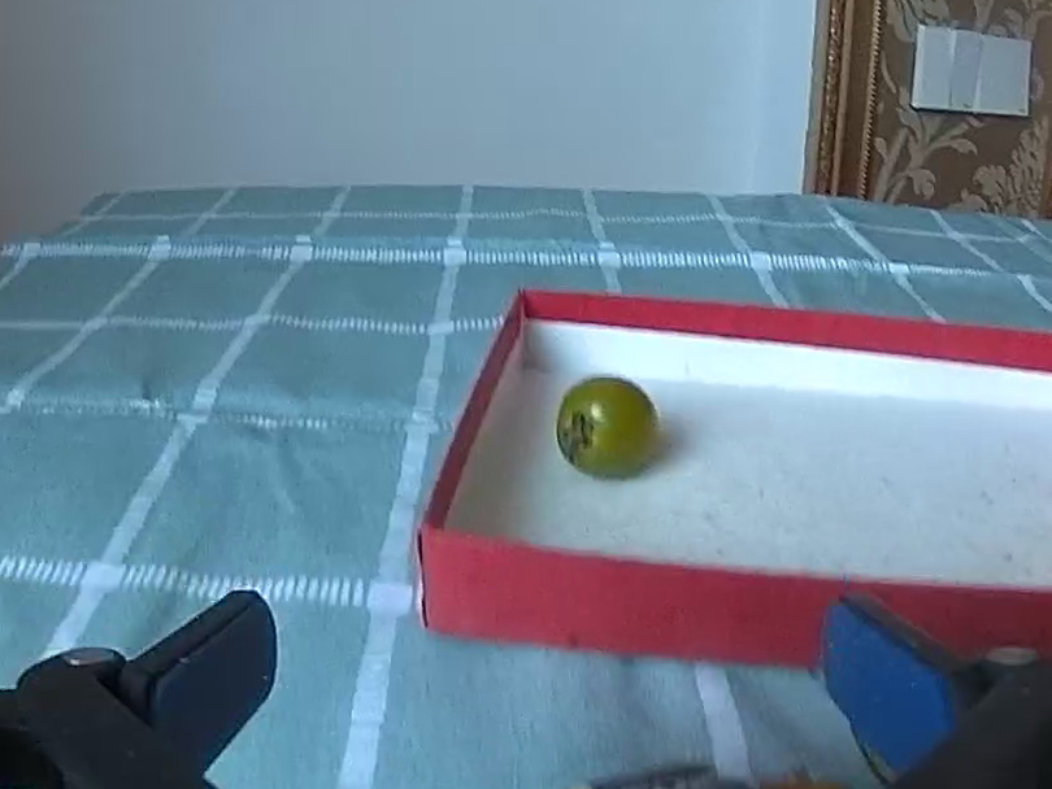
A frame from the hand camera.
Question: To pick up the green tomato at column 604, row 417, how wide is it across?
Answer: About 0.034 meters

Question: Compute the norm of the vector from the shallow red box at column 937, row 469 to the green tomato at column 604, row 417.
Answer: About 0.135 meters

Question: Distance of the shallow red box from the lens?
Answer: About 0.347 meters

